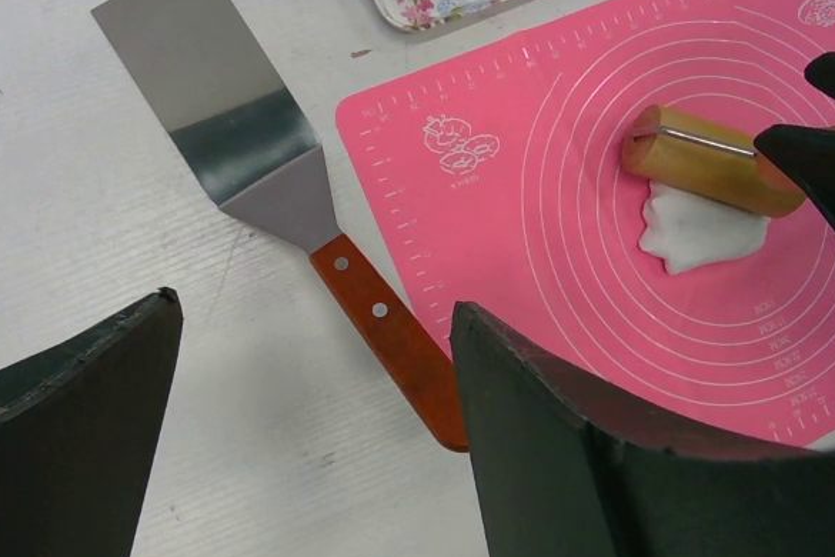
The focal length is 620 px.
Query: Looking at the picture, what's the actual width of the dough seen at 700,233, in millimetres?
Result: My estimate is 43mm.
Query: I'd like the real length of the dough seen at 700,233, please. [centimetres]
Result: 6.5cm end to end.
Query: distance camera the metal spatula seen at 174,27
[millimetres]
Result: I'd estimate 349mm.
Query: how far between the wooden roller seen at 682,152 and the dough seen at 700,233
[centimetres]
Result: Around 5.5cm, point to point.
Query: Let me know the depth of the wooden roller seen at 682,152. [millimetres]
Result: The camera is 342mm from the wooden roller seen at 682,152.
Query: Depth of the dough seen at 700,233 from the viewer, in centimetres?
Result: It's 36.4cm away.
